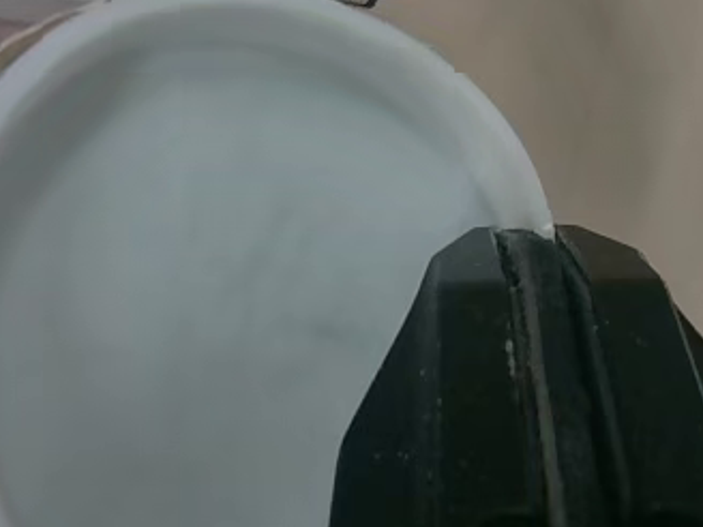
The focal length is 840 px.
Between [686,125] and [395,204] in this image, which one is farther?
[686,125]

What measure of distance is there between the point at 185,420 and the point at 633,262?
51 mm

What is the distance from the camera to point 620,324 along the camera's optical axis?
6.8 centimetres

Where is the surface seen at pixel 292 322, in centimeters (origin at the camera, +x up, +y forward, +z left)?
(-0.7, 10.3, 0.7)

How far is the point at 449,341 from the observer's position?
0.068m

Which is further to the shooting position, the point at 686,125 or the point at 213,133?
the point at 686,125

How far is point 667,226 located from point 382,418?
30.7 centimetres

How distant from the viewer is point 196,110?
95 millimetres

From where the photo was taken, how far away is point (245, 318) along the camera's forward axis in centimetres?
10.1

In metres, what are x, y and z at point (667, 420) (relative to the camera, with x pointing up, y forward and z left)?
(-0.012, 0.061, -0.023)

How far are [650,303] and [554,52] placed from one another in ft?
0.866

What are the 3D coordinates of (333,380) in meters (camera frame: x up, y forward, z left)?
(-0.014, 0.104, 0.002)

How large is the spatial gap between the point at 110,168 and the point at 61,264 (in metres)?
0.011

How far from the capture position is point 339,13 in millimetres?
90

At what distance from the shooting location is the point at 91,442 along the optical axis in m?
0.091

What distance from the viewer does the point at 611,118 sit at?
0.330m

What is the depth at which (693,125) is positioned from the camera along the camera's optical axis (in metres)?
0.357

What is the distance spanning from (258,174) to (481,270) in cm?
3.2

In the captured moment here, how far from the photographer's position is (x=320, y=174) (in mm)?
102

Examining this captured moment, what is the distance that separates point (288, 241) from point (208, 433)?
0.076 feet

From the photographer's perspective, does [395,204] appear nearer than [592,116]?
Yes
